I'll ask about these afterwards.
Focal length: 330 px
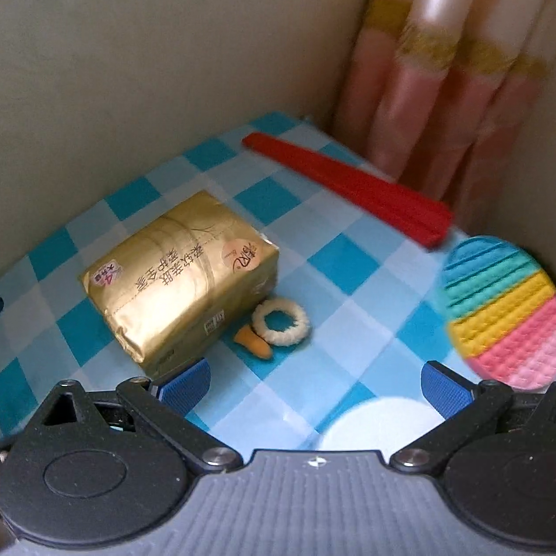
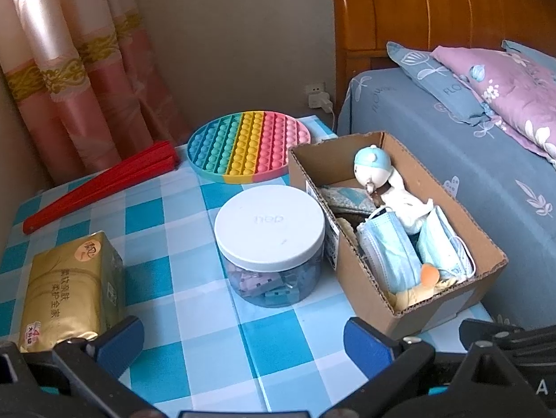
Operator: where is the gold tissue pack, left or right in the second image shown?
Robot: left
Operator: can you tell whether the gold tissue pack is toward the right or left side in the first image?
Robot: left
